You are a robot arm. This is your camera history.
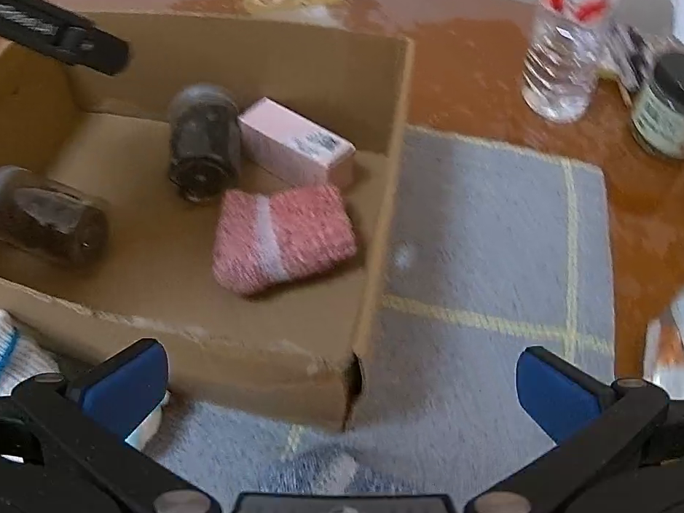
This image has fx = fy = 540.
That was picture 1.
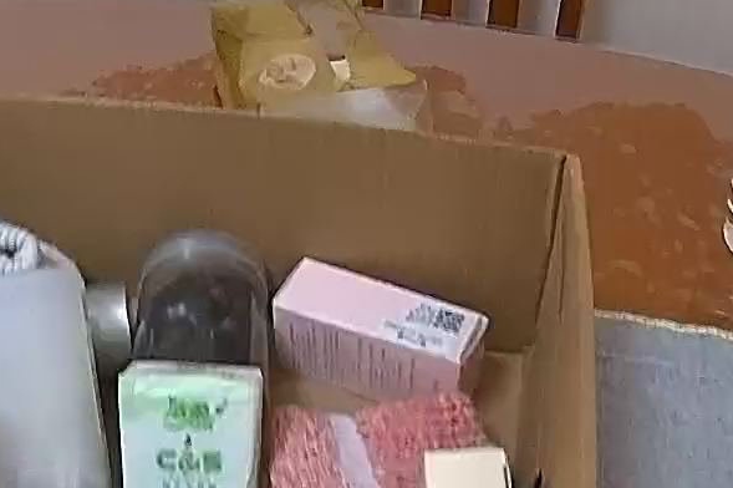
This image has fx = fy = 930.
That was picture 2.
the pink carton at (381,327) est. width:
46 mm
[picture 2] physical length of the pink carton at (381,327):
80 mm
